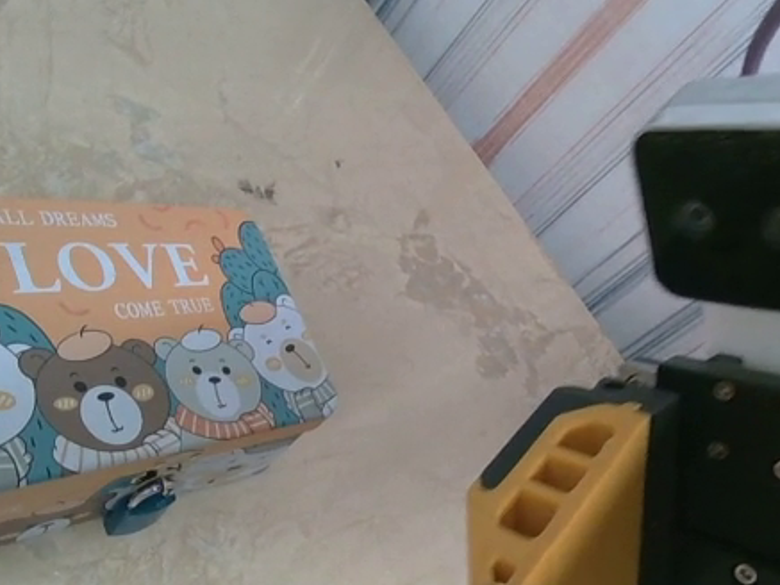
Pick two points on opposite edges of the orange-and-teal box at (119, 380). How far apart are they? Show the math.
True size ≈ 15.1 cm
Endpoints: (119, 205), (119, 532)
Apparent size = 532 − 205 = 327 px
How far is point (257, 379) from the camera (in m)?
0.329
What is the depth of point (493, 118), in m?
0.816
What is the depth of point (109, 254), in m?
0.311
